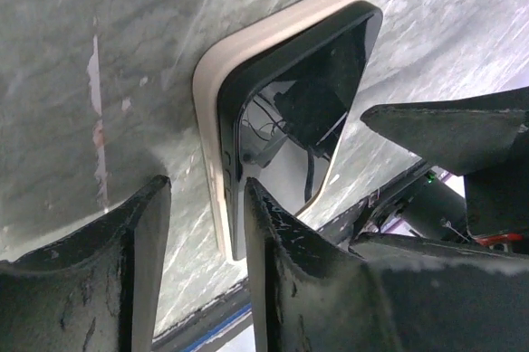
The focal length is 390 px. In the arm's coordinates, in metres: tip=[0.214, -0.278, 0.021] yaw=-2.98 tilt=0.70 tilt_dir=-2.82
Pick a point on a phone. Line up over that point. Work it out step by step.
Phone: at (277, 76)
Where the gripper would land: (205, 183)
Offset right in the image ≈ 0.019 m
Offset up in the image ≈ 0.048 m
Image right, in the arm's axes = (cos(yaw), sin(yaw)) = (cos(-2.98), sin(-2.98)) = (-0.987, -0.161)
Image up, in the arm's axes = (-sin(yaw), cos(yaw)) = (0.161, -0.987)
Move = offset right × image right + offset up × image up = 0.019 × (-0.987, -0.161) + 0.048 × (0.161, -0.987) = (-0.011, -0.050) m
New position = tip + move = (0.214, -0.278) + (-0.011, -0.050) = (0.203, -0.328) m
Length of the move = √((-0.011)² + (-0.050)²) = 0.051 m
Already lined up (within 0.02 m)? 0.051 ≥ 0.02, so no
